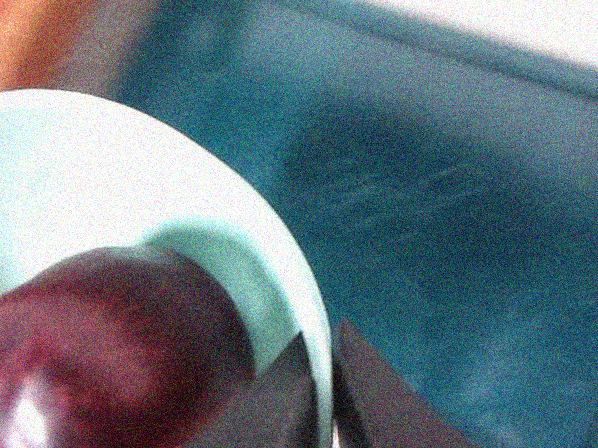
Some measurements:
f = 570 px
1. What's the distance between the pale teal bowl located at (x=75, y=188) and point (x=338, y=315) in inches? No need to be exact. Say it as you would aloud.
Five inches.
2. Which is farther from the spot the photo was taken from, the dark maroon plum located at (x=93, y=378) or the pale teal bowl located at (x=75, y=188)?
The pale teal bowl.
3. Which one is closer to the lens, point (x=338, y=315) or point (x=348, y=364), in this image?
Point (x=348, y=364).
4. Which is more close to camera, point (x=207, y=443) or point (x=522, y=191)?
Point (x=207, y=443).
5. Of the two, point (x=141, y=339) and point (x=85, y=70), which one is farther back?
Point (x=85, y=70).
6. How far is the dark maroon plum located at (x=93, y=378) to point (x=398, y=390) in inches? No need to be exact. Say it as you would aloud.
Two inches.
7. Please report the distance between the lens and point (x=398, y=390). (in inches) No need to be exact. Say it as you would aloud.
Four inches.
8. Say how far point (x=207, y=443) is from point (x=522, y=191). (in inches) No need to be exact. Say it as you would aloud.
Seven inches.
